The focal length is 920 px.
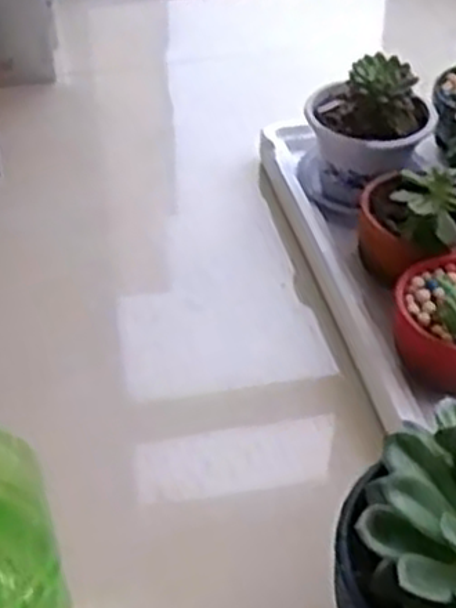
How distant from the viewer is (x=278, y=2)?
1.222m

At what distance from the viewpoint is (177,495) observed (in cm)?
65.3

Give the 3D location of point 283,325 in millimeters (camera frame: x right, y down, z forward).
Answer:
(44, 17, 742)

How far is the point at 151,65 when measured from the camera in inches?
40.43

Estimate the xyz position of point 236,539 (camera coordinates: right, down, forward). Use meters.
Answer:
(0.005, 0.162, 0.644)

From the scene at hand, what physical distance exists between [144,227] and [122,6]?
51.5 centimetres

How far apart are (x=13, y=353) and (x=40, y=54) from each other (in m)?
0.413

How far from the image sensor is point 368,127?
2.417 feet

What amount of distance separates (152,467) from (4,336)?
0.550 ft

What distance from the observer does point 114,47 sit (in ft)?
3.422

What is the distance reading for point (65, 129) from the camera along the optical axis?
926mm

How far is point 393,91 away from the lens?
72.5cm

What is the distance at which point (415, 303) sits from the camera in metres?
0.635

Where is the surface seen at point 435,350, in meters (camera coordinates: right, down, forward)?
(0.134, 0.029, 0.609)

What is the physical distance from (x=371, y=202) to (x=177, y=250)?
0.545 feet

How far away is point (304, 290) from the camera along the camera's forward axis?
2.843 ft

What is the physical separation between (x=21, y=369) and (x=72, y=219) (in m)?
0.159
